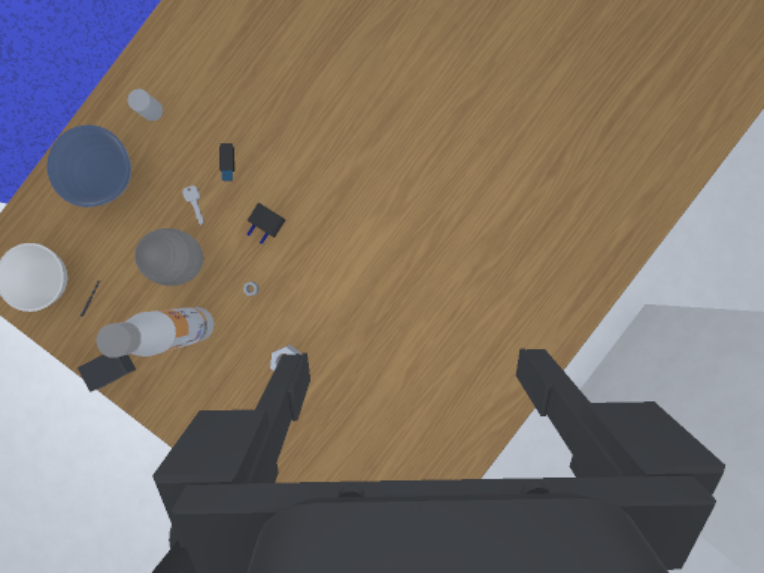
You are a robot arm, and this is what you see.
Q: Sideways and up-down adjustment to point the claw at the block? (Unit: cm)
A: left by 34.8cm; down by 17.0cm
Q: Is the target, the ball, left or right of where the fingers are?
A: left
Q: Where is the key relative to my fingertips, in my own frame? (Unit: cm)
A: left by 24.9cm; up by 2.1cm; forward by 31.9cm
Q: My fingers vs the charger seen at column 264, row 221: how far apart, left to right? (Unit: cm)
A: left by 15.3cm
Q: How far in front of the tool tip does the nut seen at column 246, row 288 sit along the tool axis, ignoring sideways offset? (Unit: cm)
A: 27.5cm
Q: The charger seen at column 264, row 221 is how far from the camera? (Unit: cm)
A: 39.3cm
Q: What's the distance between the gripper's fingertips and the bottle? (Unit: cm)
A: 30.1cm
